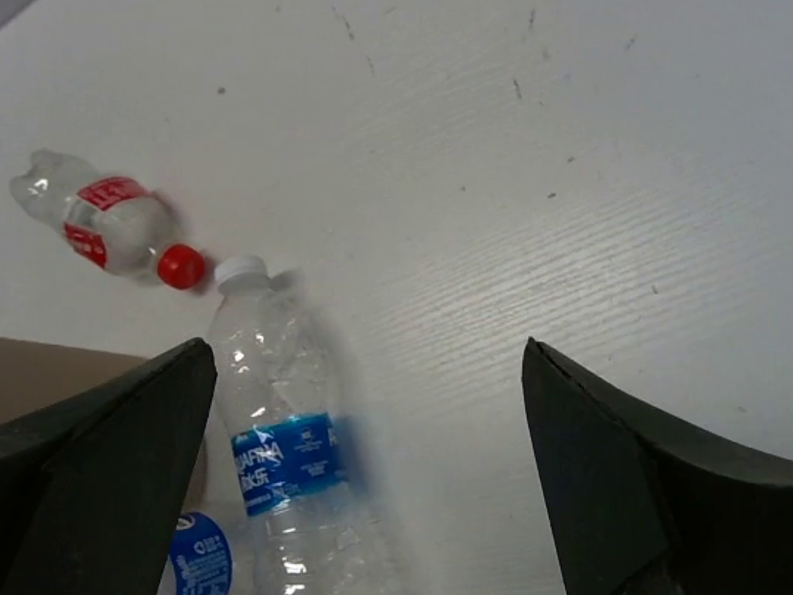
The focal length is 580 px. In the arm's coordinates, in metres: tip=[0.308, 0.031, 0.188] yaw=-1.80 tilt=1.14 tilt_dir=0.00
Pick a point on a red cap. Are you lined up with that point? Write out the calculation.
Red cap: pixel (180, 268)
Going straight down, the gripper lands at: (528, 384)
Gap right in the image ~ -0.227 m
Gap up in the image ~ 0.079 m
Image right, in the arm's axes = (cos(yaw), sin(yaw)) = (cos(-1.80), sin(-1.80)) = (-0.227, -0.974)
Image up, in the arm's axes = (-sin(yaw), cos(yaw)) = (0.974, -0.227)
Move = gap right * image right + gap up * image up = -0.227 * (-0.227, -0.974) + 0.079 * (0.974, -0.227) = (0.128, 0.203) m
Goal = tip + move = (0.308, 0.031) + (0.128, 0.203) = (0.436, 0.234) m
Length of the move = sqrt(0.128**2 + 0.203**2) = 0.240 m
Lined up (within 0.02 m)? 0.240 >= 0.02, so no
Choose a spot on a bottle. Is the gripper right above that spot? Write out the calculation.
Bottle: pixel (105, 215)
Going straight down, the gripper lands at: (528, 384)
Gap right in the image ~ -0.267 m
Gap up in the image ~ 0.112 m
Image right, in the arm's axes = (cos(yaw), sin(yaw)) = (cos(-1.80), sin(-1.80)) = (-0.227, -0.974)
Image up, in the arm's axes = (-sin(yaw), cos(yaw)) = (0.974, -0.227)
Move = gap right * image right + gap up * image up = -0.267 * (-0.227, -0.974) + 0.112 * (0.974, -0.227) = (0.170, 0.235) m
Goal = tip + move = (0.308, 0.031) + (0.170, 0.235) = (0.478, 0.266) m
Length of the move = sqrt(0.170**2 + 0.235**2) = 0.290 m
Lined up (within 0.02 m)? 0.290 >= 0.02, so no
